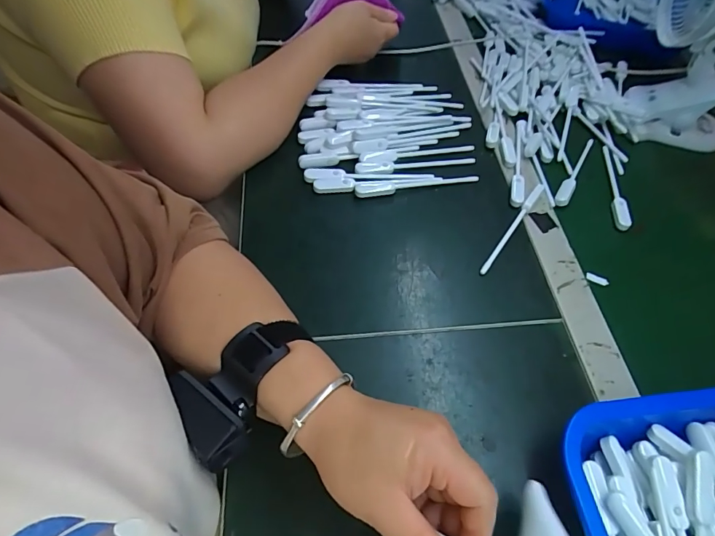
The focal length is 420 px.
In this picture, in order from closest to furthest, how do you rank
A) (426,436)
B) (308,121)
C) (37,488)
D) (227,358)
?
1. (37,488)
2. (426,436)
3. (227,358)
4. (308,121)

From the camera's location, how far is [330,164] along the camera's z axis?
0.471 m

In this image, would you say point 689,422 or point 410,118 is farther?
point 410,118

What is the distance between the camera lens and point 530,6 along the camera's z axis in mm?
745

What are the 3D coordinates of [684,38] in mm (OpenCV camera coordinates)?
(350, -245, 442)

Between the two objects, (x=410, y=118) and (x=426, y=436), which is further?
(x=410, y=118)

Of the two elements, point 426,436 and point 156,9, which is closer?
point 426,436

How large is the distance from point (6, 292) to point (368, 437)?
17.6cm

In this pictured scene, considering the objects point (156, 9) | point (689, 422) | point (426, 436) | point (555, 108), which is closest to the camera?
point (426, 436)

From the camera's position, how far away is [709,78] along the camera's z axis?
20.41 inches

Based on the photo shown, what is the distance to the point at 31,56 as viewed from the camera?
18.64 inches

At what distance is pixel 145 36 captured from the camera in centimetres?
44.0

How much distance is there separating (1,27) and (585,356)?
0.666 meters

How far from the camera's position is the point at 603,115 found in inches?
21.92

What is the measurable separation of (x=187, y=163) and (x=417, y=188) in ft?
0.794

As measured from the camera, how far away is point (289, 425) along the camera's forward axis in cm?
24.9

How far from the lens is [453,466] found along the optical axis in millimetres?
213

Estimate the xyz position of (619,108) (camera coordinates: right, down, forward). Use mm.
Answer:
(345, -208, 545)

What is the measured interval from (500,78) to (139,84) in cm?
45.0

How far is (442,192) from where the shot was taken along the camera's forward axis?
1.539 ft

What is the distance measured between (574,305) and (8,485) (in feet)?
1.341

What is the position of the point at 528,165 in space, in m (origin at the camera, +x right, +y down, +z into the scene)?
(0.204, -0.121, 0.495)

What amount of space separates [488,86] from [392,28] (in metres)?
0.149
